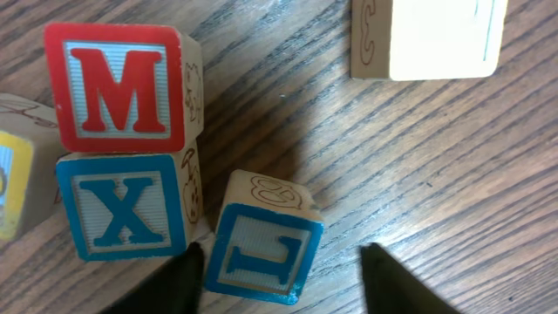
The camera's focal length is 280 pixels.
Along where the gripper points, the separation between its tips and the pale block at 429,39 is 0.6 cm.
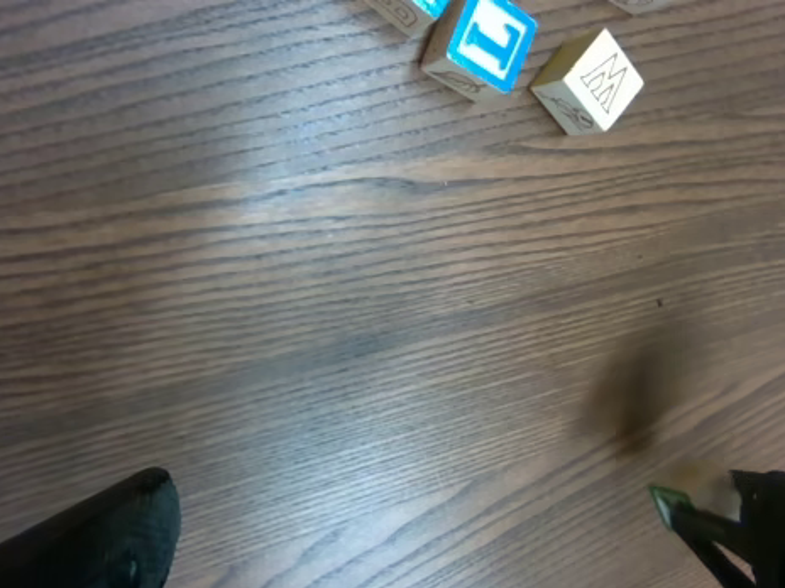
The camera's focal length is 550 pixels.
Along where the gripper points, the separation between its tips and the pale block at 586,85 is 17.1 cm.
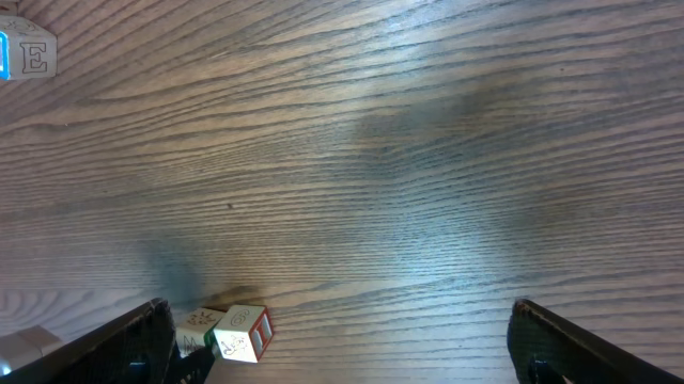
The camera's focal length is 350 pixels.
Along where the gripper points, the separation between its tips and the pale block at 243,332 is 11.2 cm.
